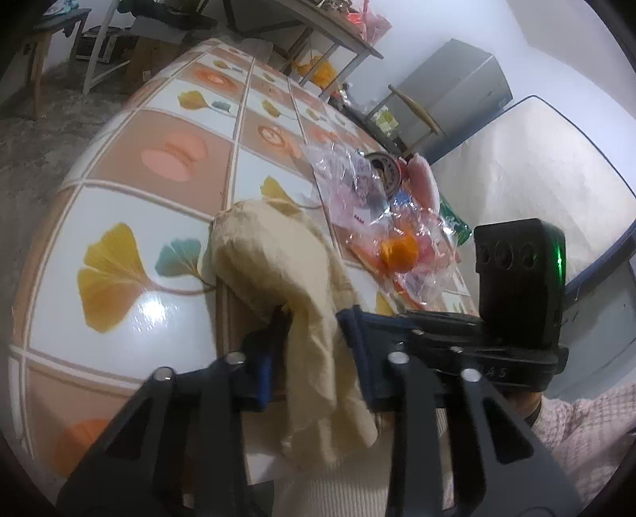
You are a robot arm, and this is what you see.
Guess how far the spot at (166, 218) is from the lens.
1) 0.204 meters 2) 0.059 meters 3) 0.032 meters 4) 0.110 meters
4
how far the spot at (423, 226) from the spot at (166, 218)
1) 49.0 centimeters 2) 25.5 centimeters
2
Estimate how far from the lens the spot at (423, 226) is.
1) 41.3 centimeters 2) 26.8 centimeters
2
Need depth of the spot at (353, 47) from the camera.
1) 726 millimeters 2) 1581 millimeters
1
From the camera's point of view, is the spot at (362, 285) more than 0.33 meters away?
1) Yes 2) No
2
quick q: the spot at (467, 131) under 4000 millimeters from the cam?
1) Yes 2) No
1
